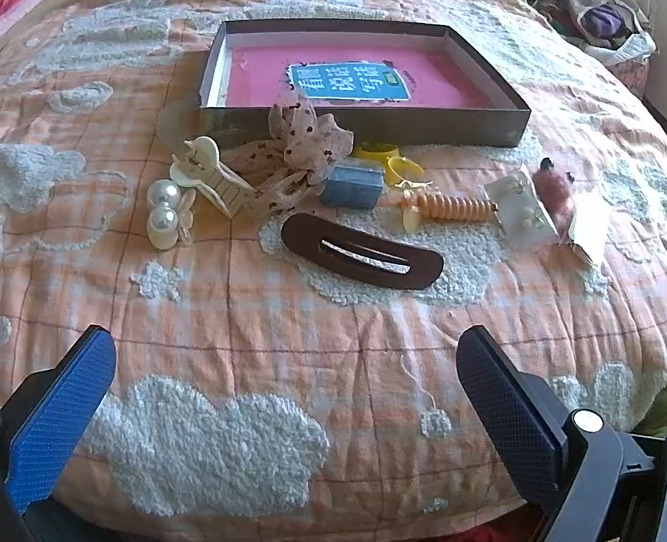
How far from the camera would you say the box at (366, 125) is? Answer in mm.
Maybe 329 mm.
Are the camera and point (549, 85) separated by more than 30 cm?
yep
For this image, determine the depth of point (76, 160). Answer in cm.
About 30.6 cm from the camera.
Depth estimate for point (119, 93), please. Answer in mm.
Looks like 374 mm.
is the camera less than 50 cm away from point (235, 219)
yep
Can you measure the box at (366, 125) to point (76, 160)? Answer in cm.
Just about 25.6 cm.
